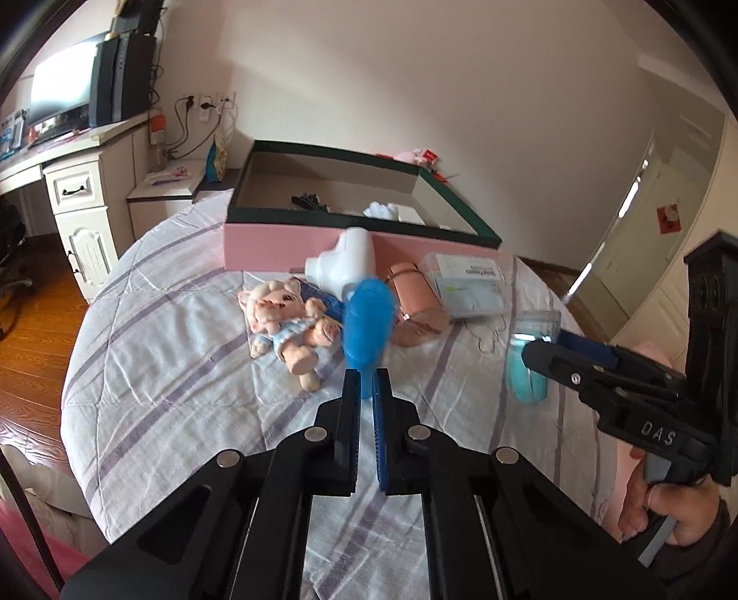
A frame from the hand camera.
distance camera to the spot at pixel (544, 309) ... 315 mm
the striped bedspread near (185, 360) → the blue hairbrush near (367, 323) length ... 121 mm
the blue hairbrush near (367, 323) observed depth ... 124 mm
